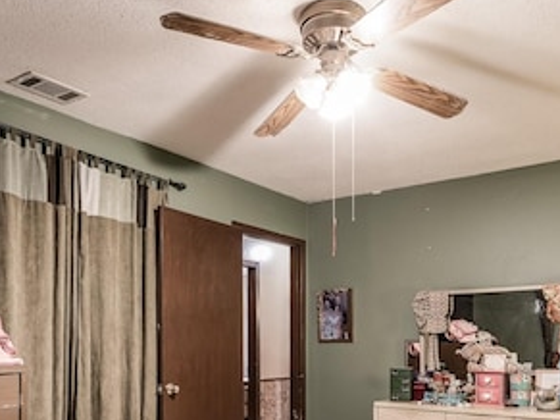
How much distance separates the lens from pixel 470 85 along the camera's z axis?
283cm

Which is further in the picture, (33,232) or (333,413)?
(333,413)

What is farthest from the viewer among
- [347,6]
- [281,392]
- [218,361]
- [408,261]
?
[281,392]

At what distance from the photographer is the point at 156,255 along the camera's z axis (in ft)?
11.9

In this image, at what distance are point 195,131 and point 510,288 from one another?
2.40 meters

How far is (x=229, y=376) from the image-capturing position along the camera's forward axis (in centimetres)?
394

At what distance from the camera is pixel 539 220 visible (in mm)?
4015

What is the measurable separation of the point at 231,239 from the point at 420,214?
1522mm

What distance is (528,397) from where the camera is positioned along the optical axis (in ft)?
12.1

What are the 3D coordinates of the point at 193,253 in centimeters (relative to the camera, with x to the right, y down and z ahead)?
(-55, 29, 379)

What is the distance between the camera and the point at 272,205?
4821mm

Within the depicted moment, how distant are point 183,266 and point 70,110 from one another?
3.62ft

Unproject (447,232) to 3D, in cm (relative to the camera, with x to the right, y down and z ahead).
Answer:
(128, 18, 442)

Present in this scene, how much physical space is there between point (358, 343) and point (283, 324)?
59.6 inches

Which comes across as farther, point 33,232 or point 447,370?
point 447,370

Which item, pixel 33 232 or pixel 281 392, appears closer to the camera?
pixel 33 232

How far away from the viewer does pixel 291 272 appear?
16.7 ft

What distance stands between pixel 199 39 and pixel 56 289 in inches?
58.7

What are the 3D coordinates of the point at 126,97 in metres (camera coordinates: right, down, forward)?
(-0.76, -0.54, 3.06)

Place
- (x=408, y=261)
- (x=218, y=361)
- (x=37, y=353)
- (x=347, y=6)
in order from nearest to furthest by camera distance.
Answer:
(x=347, y=6), (x=37, y=353), (x=218, y=361), (x=408, y=261)

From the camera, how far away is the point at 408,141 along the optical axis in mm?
3644

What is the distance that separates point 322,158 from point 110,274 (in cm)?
158

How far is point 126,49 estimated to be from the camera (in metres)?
2.57
